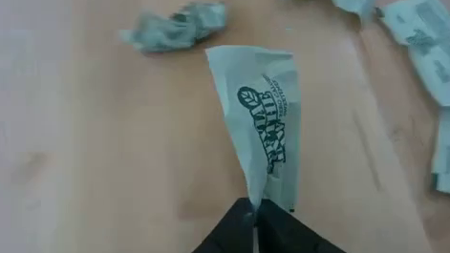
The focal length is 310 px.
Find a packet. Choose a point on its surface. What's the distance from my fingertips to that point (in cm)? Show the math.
Where the fingertips would meet: pixel (255, 212), depth ≈ 11.0 cm
Packet: pixel (265, 117), depth ≈ 10.8 cm
Forward = object depth - fingertip depth = 10.8 - 11.0 = -0.2 cm
Right of the fingertips ≈ 0.3 cm
Down from the fingertips ≈ -3.3 cm
Straight-line distance = √(forward² + right² + down²) = √((-0.2)² + 0.3² + (-3.3)²) = 3.3 cm
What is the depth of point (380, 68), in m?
0.139
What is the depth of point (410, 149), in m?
0.125
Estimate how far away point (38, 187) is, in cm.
11.8
